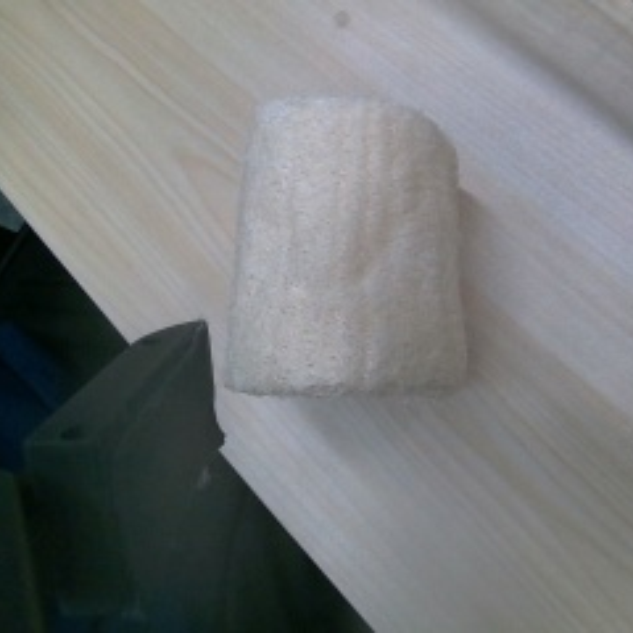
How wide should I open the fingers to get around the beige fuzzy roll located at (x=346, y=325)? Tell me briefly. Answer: Best guess: 58 mm.
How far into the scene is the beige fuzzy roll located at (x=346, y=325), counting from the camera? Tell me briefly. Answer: Around 134 mm.
